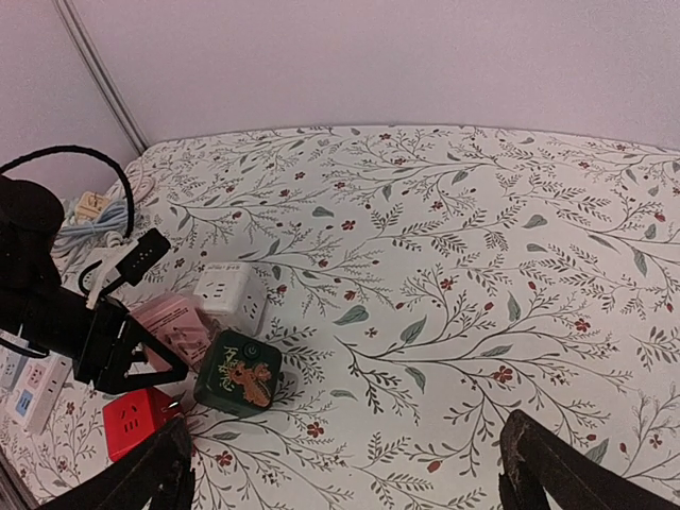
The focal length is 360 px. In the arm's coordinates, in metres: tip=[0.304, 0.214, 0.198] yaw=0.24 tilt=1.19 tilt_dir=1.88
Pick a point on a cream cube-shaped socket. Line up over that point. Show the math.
Cream cube-shaped socket: at (230, 291)
Where the gripper would land: (391, 493)
Error right in the picture ≈ -0.130 m
Error up in the picture ≈ 0.174 m
Picture right, in the arm's axes = (cos(yaw), sin(yaw)) = (cos(0.24), sin(0.24)) = (0.971, 0.238)
Picture up, in the arm's axes = (-sin(yaw), cos(yaw)) = (-0.238, 0.971)
Move = error right · picture right + error up · picture up = -0.130 · (0.971, 0.238) + 0.174 · (-0.238, 0.971) = (-0.168, 0.138) m
Goal = tip + move = (0.304, 0.214) + (-0.168, 0.138) = (0.136, 0.352) m
Length of the move = √((-0.168)² + 0.138²) = 0.217 m
Lined up before the move (within 0.02 m)? 0.217 ≥ 0.02, so no
